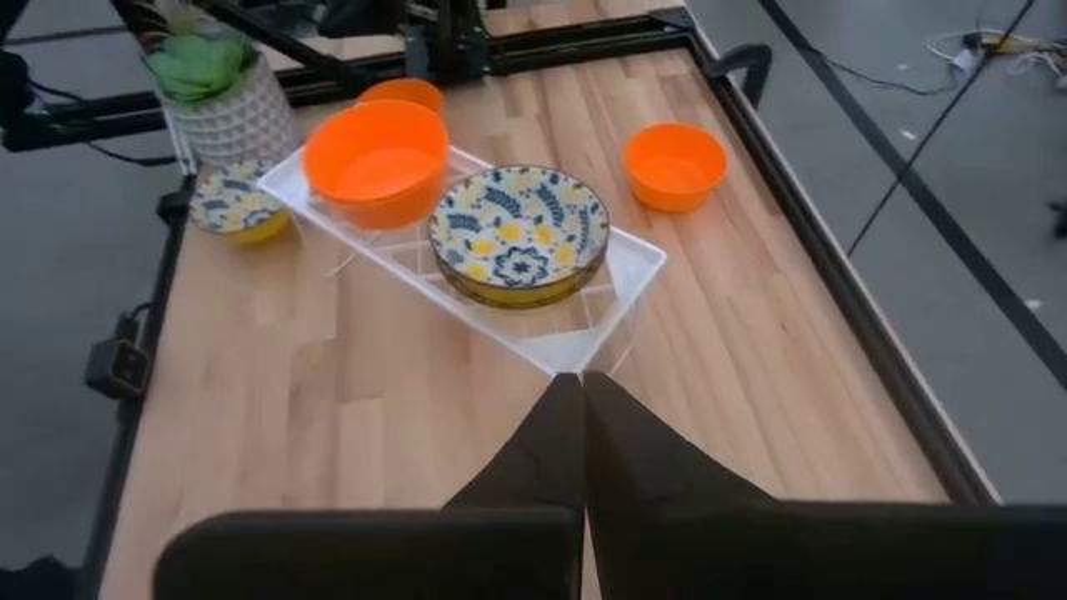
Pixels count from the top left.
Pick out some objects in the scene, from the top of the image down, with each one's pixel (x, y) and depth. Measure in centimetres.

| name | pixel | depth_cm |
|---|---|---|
| potted succulent plant | [217, 90] | 60.9 |
| orange plastic bowl | [379, 164] | 48.6 |
| orange plastic bowl | [669, 167] | 67.7 |
| blue floral patterned bowl | [229, 202] | 65.9 |
| blue floral patterned bowl | [517, 235] | 41.1 |
| white dish rack | [582, 330] | 39.1 |
| black power adapter | [117, 369] | 51.5 |

